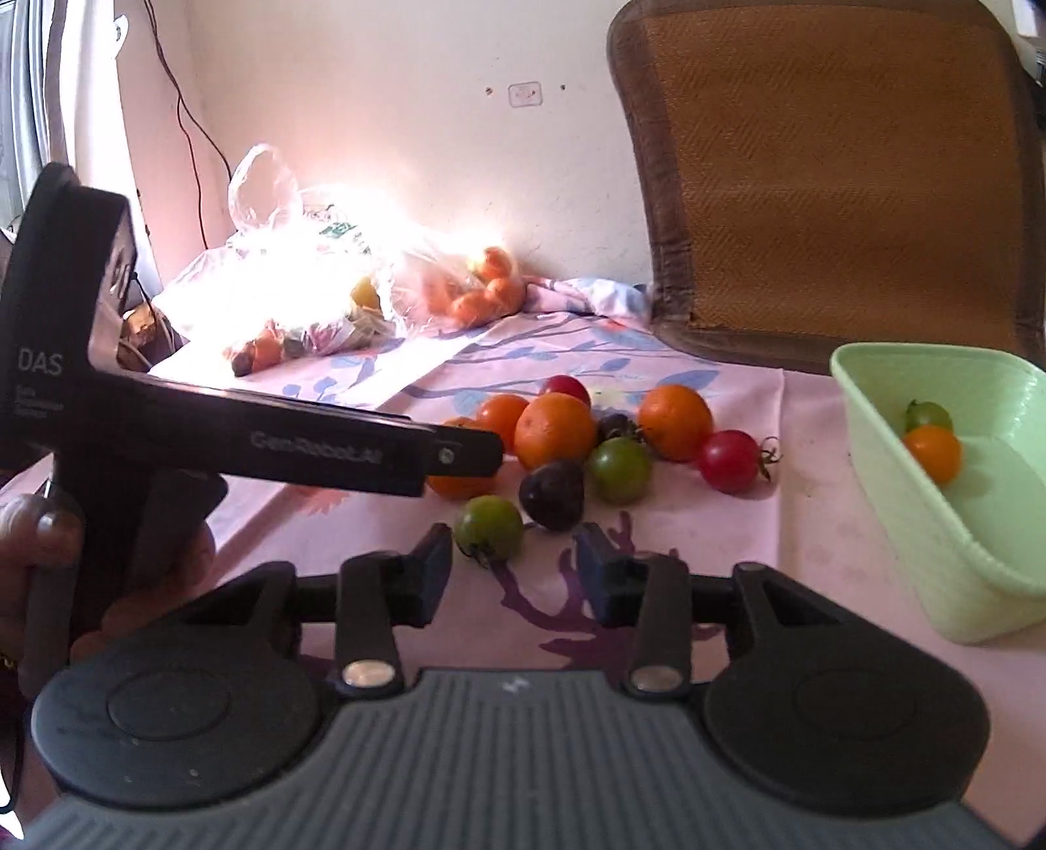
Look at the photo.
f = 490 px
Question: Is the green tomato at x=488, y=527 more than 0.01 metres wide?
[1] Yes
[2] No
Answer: 1

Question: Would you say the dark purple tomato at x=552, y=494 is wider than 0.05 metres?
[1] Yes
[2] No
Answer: 2

